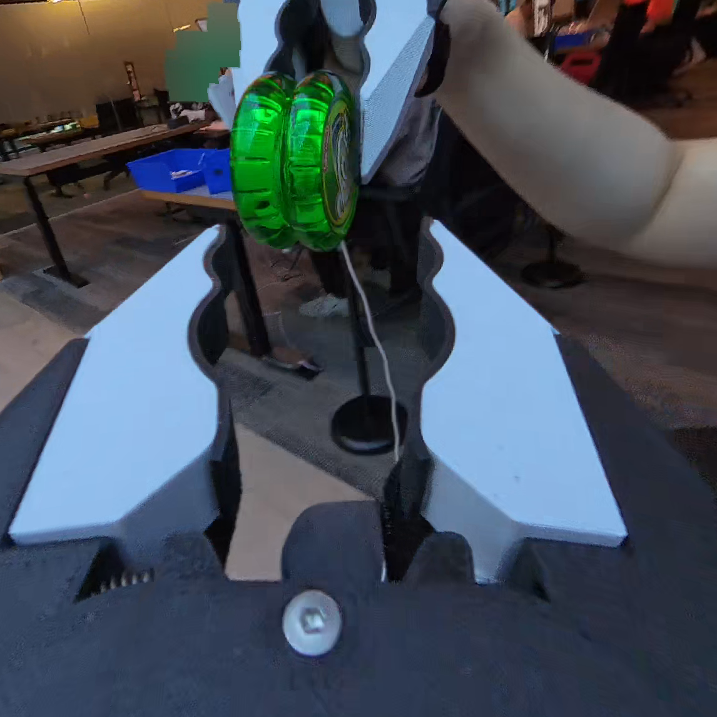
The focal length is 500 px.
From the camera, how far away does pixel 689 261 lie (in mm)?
374

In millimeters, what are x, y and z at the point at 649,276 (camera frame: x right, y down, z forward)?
(1173, -359, 2090)

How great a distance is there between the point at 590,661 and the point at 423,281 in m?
0.078

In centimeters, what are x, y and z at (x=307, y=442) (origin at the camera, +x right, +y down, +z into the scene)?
(-15.8, 22.9, 155.3)

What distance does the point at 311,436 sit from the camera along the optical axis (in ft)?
5.169

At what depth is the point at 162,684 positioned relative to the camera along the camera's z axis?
0.051m

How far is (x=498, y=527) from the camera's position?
0.069 meters

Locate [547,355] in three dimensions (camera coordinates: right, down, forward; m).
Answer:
(0.032, -0.002, 0.091)

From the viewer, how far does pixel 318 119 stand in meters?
0.130

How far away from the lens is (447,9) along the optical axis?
26.2cm

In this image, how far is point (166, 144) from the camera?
9.831 ft

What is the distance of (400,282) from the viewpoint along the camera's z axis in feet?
7.258

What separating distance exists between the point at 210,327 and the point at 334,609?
0.060m

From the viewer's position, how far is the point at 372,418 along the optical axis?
61.10 inches
